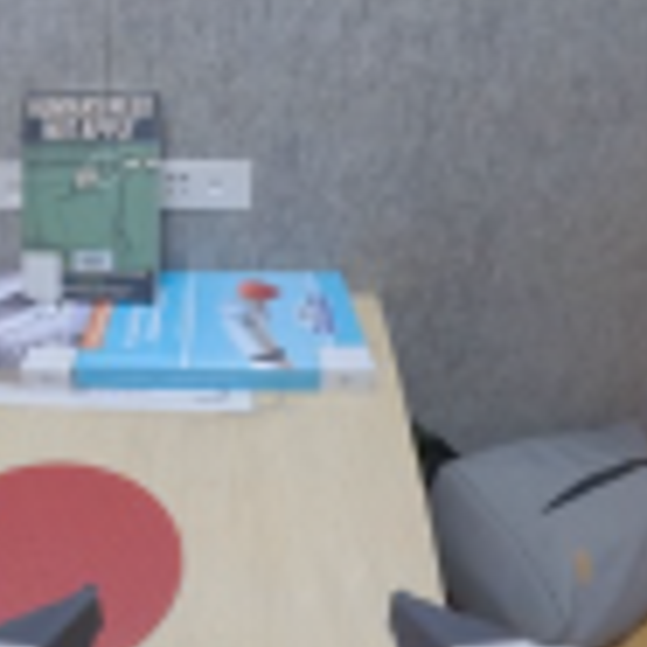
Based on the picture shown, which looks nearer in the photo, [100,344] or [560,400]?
[100,344]

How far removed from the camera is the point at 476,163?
638 mm

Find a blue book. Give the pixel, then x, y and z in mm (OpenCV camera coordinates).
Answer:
(226, 330), at (-88, 7, 548)

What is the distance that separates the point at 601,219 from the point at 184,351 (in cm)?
52.5

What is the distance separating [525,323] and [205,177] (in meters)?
0.434

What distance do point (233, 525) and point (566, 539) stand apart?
0.361 m

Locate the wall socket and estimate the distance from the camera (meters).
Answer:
[205, 184], 0.602 meters

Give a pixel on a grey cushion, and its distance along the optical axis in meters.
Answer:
[566,532], 0.559 meters

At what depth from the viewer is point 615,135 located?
64.4 cm

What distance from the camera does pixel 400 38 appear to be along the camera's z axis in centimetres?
55.9

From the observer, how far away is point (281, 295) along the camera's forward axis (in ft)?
2.030

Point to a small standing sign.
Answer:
[93, 191]

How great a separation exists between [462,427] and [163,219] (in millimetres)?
489

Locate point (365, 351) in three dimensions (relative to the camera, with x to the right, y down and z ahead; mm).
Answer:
(38, 25, 544)

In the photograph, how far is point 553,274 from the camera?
72.2 centimetres

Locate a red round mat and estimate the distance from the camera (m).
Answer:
[52,560], 0.331 m

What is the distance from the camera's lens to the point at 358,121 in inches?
23.50

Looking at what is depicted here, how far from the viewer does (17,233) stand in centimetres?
59.7

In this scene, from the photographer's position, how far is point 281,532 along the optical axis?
15.19 inches

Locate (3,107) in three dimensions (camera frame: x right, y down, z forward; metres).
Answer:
(-0.318, -0.223, 0.529)

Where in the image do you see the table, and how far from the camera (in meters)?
(323,546), 0.379 meters

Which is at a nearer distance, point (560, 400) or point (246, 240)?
point (246, 240)

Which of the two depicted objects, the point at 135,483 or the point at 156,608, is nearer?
the point at 156,608
